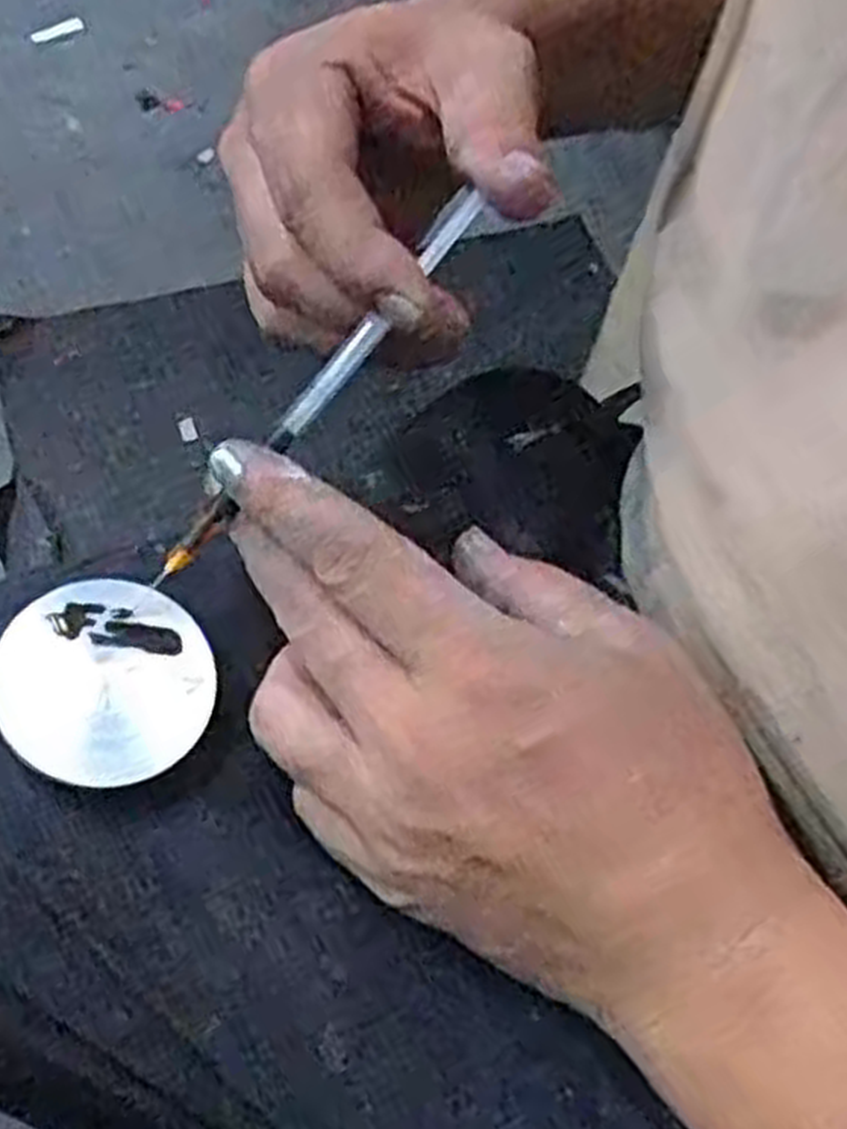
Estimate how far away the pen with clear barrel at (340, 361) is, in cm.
29.3
